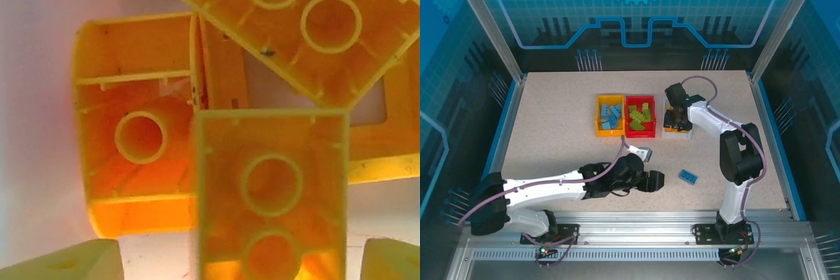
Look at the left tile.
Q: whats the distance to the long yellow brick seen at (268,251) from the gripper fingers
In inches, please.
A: 0.3
